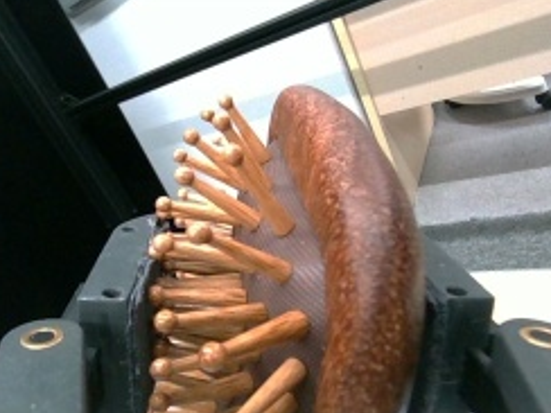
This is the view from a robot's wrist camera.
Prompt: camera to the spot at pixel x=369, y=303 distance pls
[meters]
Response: From the lens, the spot at pixel x=369, y=303 is about 0.070m away.

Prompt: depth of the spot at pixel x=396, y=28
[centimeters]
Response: The camera sees the spot at pixel x=396, y=28 at a depth of 121.4cm.

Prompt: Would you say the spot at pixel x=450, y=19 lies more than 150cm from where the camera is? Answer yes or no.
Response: no

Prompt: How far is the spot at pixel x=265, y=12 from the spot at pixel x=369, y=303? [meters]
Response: From the spot at pixel x=265, y=12 to the spot at pixel x=369, y=303 it is 1.281m.

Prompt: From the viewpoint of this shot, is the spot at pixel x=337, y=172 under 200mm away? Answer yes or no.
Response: yes

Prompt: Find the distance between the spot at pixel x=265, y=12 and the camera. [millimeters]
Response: The distance from the camera to the spot at pixel x=265, y=12 is 1249mm.

